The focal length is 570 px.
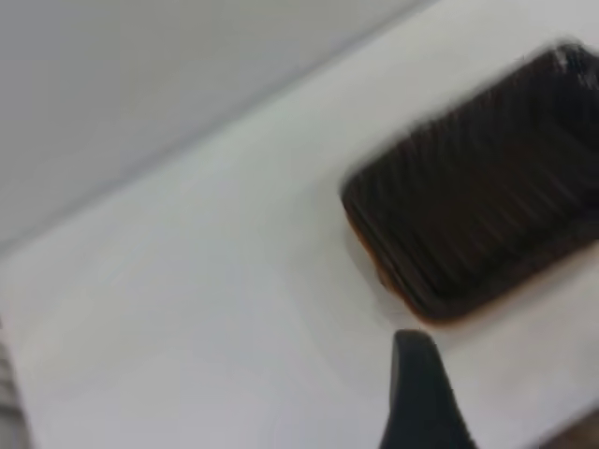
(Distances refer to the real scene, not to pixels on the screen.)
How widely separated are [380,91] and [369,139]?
8.0 centimetres

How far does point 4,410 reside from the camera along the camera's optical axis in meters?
0.715

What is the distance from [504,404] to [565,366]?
7.8cm

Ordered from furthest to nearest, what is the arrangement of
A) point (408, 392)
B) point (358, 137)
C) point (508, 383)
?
point (358, 137), point (508, 383), point (408, 392)

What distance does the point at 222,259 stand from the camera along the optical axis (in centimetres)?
74.8

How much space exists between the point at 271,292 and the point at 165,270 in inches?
5.96

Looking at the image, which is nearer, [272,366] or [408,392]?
[408,392]

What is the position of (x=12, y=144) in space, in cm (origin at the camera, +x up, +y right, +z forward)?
(10.7, -36.2, 71.4)

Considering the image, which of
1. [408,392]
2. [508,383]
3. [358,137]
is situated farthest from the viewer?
[358,137]

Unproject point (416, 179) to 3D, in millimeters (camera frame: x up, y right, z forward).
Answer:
(62, 131, 684)

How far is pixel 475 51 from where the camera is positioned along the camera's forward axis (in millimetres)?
804

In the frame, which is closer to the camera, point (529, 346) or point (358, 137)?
point (529, 346)

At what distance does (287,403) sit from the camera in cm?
65.4

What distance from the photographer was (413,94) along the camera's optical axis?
2.613 ft

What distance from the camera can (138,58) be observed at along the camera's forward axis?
704 millimetres

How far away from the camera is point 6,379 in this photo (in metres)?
0.739

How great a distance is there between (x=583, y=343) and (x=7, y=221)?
74.8 cm

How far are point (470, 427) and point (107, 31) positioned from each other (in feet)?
1.939

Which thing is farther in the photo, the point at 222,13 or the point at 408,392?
the point at 222,13

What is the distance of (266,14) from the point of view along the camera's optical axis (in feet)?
2.454

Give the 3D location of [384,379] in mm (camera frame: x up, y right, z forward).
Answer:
(-166, 88, 645)

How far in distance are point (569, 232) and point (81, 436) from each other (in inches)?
23.26

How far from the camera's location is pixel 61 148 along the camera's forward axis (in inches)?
29.69
